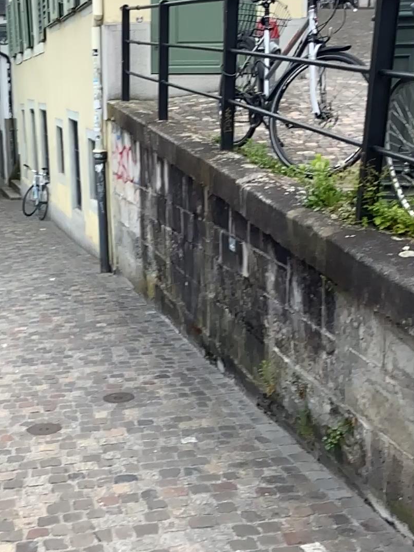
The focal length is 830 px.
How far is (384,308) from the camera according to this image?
123 inches

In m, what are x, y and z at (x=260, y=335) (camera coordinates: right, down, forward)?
(0.30, 0.34, 4.67)

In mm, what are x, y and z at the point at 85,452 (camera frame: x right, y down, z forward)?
(-595, 866, 4015)

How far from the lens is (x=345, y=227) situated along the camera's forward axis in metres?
3.57

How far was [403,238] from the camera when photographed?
330cm

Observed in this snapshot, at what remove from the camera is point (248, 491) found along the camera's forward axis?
3.57 metres

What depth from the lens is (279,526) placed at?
10.7ft

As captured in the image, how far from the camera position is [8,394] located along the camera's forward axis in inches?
194

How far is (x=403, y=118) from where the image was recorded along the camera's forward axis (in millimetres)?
3602

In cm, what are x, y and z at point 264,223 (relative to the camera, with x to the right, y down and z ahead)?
(28, -26, 415)

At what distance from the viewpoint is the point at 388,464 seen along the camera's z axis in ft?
10.7

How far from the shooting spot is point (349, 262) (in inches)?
131
